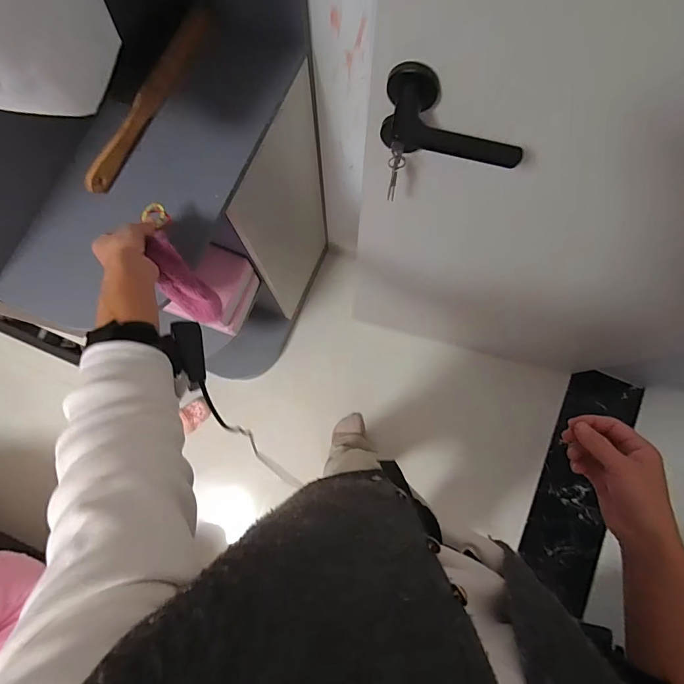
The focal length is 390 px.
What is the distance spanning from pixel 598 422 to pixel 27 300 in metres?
0.79

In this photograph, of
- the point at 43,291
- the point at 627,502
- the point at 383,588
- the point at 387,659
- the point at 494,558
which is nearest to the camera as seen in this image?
the point at 387,659

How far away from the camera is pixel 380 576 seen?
10.26 inches

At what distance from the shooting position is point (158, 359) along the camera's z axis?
1.140ft

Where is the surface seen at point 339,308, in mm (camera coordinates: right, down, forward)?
(-8, -118, 1360)

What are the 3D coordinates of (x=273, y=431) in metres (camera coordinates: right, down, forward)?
(-0.243, 0.318, 1.393)

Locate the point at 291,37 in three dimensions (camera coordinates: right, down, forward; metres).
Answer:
(-0.078, -0.471, 0.603)

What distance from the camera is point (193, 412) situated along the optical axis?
127.5cm

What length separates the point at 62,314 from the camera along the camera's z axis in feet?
2.08

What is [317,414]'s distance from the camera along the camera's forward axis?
4.656 ft

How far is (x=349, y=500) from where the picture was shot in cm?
40.9

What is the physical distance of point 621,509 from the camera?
36.3cm

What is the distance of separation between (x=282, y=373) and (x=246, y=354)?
14.3 cm

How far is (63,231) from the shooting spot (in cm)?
61.2

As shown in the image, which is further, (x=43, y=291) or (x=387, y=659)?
(x=43, y=291)

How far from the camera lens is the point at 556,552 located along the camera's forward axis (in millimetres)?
1231

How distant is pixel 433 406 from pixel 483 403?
172 millimetres

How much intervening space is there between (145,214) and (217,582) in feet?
1.56

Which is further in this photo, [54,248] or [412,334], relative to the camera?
[412,334]

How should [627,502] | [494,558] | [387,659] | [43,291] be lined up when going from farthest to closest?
[43,291] > [494,558] > [627,502] > [387,659]

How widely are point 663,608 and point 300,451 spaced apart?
46.03 inches

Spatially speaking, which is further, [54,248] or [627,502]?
[54,248]

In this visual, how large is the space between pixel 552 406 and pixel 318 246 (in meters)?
0.92
